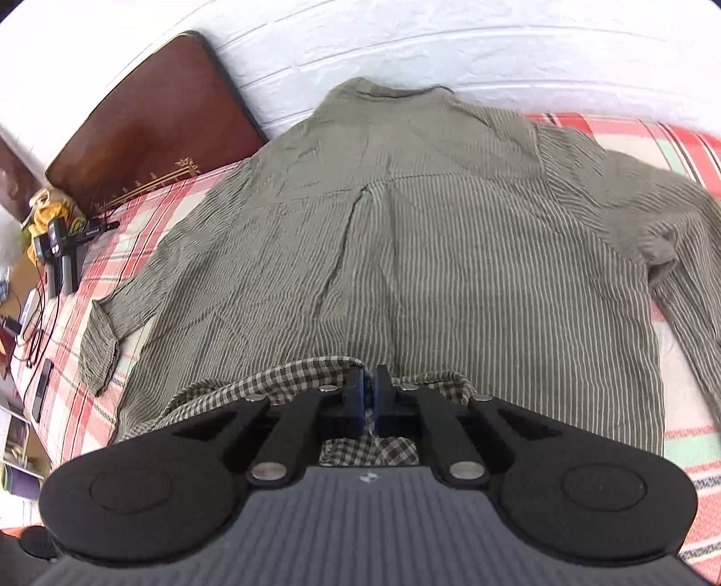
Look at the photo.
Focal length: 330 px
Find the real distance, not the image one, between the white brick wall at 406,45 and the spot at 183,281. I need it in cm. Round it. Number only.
38

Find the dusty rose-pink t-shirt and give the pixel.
Not visible.

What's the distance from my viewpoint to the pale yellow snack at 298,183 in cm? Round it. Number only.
Not in this picture.

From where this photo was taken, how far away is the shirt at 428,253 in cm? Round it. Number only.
25

